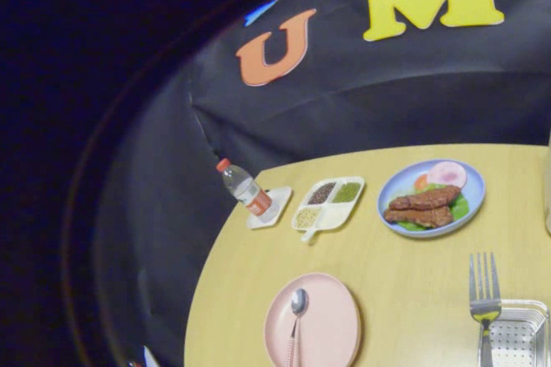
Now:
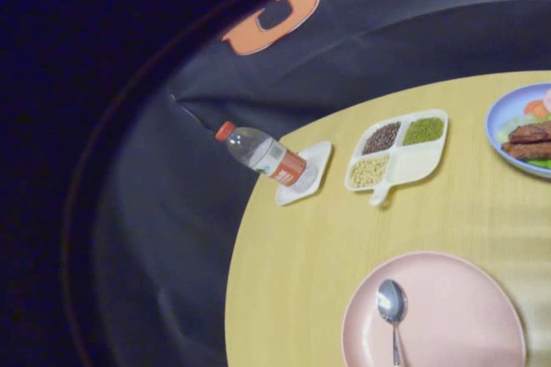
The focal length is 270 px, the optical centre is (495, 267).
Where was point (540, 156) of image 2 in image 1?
[402, 219]
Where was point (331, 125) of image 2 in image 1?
[296, 172]
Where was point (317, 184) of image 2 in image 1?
[276, 219]
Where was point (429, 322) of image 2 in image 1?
[318, 317]
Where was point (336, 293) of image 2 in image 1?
[272, 295]
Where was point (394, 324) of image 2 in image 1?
[297, 315]
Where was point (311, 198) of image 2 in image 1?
[270, 228]
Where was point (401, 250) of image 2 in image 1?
[311, 271]
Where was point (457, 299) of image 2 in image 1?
[333, 306]
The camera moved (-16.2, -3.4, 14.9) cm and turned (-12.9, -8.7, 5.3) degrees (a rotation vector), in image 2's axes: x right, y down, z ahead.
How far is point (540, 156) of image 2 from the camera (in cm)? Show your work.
In image 1: (402, 219)
Lens distortion: too large to triangulate
Estimated depth ≈ 28.8 cm
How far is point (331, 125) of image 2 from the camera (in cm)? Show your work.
In image 1: (296, 172)
Lens distortion: too large to triangulate
Estimated depth ≈ 42.8 cm
